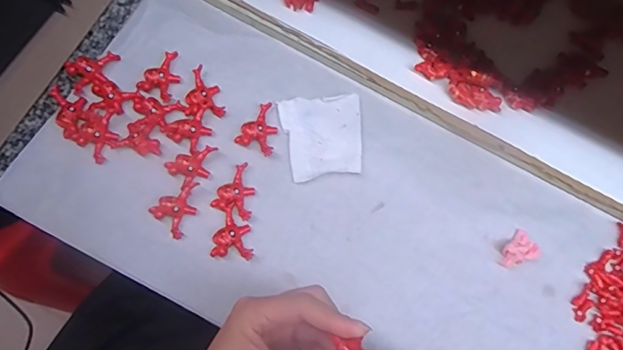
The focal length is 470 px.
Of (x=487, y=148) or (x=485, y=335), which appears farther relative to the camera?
(x=487, y=148)

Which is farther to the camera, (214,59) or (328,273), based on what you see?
(214,59)

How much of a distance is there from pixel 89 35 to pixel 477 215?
0.39m

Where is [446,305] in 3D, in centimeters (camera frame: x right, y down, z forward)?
(11.4, 11.0, 39.4)

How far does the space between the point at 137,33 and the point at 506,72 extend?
1.145ft

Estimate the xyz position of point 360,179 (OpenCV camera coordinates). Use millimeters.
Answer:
(45, 5, 421)

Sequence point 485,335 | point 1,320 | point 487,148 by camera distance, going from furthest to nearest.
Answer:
point 1,320
point 487,148
point 485,335

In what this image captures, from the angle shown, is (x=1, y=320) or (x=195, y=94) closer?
(x=195, y=94)

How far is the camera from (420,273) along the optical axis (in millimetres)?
403

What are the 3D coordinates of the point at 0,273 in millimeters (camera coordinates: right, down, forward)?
(-429, 136, 634)

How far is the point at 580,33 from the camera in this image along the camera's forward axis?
0.46 m

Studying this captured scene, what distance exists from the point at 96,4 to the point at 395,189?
1.083 ft

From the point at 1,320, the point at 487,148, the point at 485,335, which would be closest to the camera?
the point at 485,335

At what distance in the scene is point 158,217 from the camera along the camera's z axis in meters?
0.39

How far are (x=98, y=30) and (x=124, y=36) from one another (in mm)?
25

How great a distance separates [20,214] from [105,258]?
0.271ft

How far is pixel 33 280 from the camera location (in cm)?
70.6

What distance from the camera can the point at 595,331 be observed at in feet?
1.32

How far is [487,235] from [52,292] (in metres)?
0.69

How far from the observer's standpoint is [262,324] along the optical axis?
27.5 cm

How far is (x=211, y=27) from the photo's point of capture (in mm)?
450

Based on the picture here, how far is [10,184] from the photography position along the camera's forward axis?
0.39m

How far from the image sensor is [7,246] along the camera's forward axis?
24.08 inches
